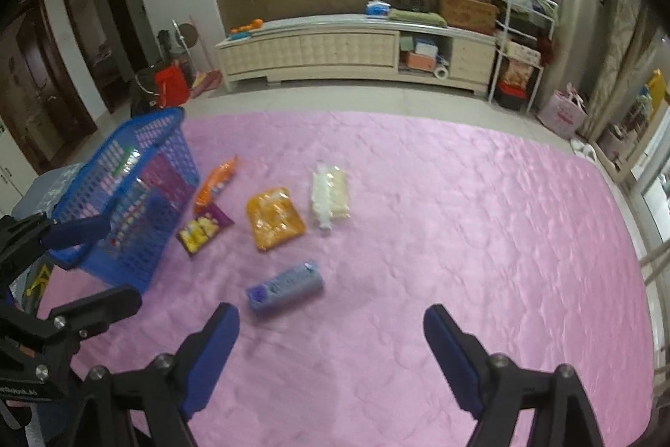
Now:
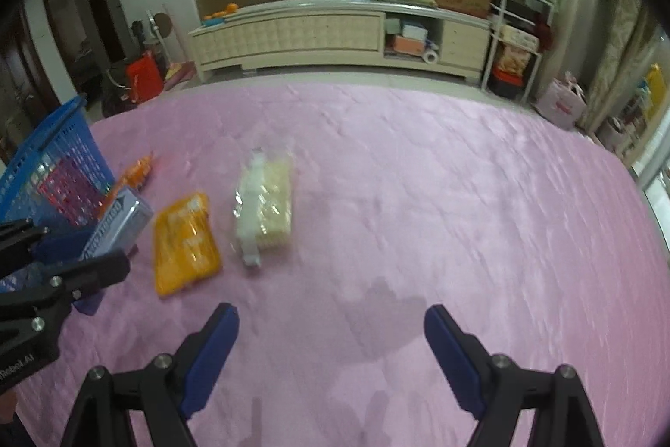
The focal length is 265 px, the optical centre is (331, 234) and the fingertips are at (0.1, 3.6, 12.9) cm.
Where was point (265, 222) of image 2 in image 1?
[332, 206]
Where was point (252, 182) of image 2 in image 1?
[321, 182]
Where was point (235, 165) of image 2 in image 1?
[303, 170]
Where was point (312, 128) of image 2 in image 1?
[353, 147]
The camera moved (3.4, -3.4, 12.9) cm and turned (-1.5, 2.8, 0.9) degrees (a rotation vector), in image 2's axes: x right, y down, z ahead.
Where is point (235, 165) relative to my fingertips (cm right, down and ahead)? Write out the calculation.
Match in image 1: (303, 170)
Lens distortion: too large to triangulate
Depth: about 24.1 cm
Right of the camera: about -9.4 cm
Down from the camera: about -6.8 cm
Offset = (right, down, depth) - fingertips = (-9.4, -6.8, 24.1) - (0.1, 3.6, 12.9) = (-9.5, -10.4, 11.2) cm
Would the fingertips close on that exact spot? no
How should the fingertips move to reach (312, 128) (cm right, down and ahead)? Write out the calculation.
Match in image 1: (353, 147)
Lens distortion: too large to triangulate
Depth: about 26.5 cm
Right of the camera: about -2.0 cm
Down from the camera: about -11.3 cm
Offset = (right, down, depth) - fingertips = (-2.0, -11.3, 26.5) - (0.1, 3.6, 12.9) = (-2.1, -14.9, 13.6) cm
Would the fingertips close on that exact spot? no
